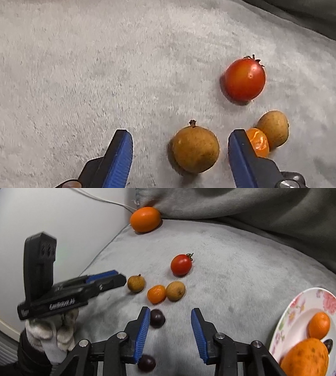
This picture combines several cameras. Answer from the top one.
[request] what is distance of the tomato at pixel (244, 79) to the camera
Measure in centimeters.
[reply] 19.1 cm
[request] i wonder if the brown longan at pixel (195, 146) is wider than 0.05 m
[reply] No
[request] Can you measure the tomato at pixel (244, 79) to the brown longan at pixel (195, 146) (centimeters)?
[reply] 7.4 cm
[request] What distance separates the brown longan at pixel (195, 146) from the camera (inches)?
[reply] 5.4 in
